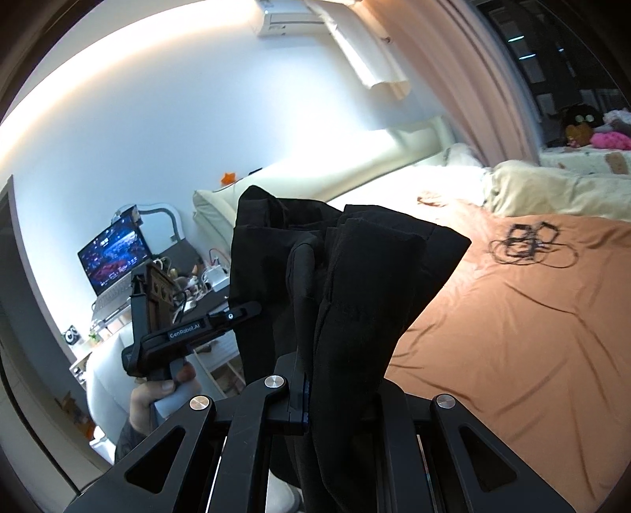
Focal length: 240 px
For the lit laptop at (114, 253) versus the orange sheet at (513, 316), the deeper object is the lit laptop.
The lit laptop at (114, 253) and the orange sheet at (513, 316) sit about 1334 mm from each other.
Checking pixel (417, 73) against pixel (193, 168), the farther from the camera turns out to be pixel (417, 73).
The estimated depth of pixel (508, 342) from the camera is 430 mm.
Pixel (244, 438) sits 52 mm from the camera.
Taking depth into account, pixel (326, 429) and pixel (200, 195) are 847 mm apart.
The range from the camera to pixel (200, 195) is 741 mm.
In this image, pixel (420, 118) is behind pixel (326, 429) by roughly 1416 mm.
